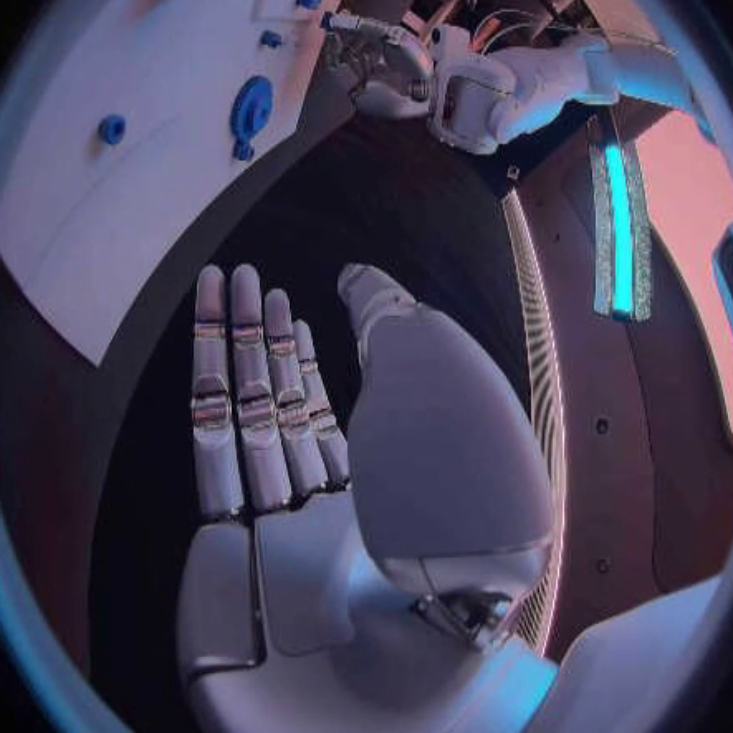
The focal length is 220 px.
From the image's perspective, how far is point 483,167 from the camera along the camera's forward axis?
2082mm

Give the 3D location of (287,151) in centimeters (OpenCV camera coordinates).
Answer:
(-15.3, -32.9, 33.5)

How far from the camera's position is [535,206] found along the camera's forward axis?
1741 mm

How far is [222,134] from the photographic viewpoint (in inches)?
5.89

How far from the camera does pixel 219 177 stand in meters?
0.187

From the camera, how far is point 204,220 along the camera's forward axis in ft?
0.725

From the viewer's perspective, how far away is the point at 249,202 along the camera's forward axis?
1.023ft

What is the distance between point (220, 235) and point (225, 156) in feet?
0.410

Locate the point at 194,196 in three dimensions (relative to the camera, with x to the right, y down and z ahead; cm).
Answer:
(-17.9, -14.0, 16.3)

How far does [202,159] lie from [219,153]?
0.027 metres

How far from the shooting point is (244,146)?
0.183 meters

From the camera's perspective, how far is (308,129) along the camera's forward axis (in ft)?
1.182

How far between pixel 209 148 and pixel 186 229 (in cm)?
8.6

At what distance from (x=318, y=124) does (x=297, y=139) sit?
0.097 metres

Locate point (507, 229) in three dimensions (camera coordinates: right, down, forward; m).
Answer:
(1.512, -1.174, 1.938)

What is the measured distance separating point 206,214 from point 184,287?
85 mm

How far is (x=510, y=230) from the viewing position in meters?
1.948
